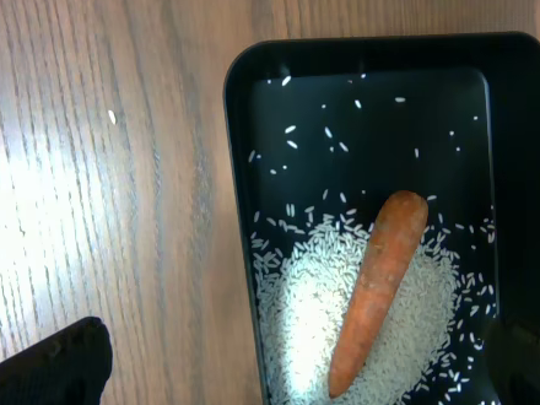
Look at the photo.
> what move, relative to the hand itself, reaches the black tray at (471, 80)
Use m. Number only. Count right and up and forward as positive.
+0.116, +0.026, +0.192
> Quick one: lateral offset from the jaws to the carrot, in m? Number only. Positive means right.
+0.061
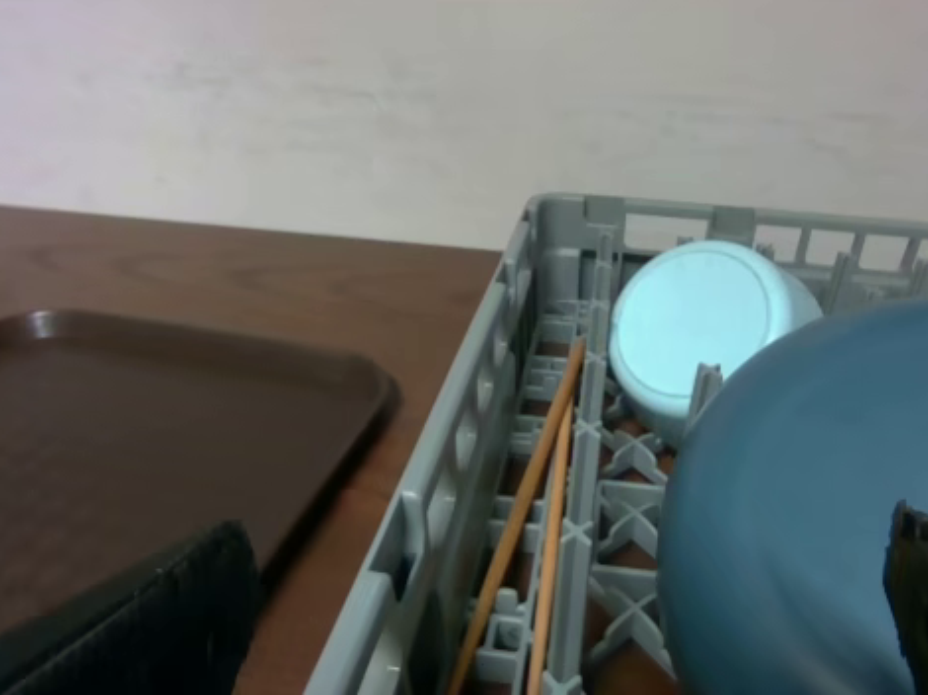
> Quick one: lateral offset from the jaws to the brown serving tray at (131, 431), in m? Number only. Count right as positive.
-0.248
